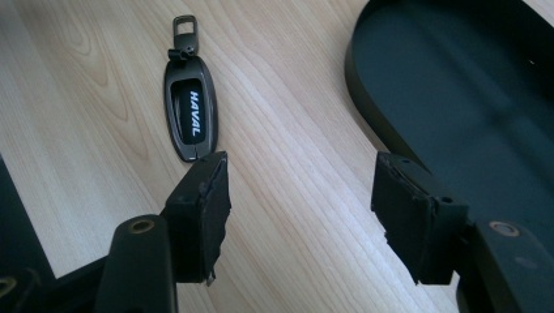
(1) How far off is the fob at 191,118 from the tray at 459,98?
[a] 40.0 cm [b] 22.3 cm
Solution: b
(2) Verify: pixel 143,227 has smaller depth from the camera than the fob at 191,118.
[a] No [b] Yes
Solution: b
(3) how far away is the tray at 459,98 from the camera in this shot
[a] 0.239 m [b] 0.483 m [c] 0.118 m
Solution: a
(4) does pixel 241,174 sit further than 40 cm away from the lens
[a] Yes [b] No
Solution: b
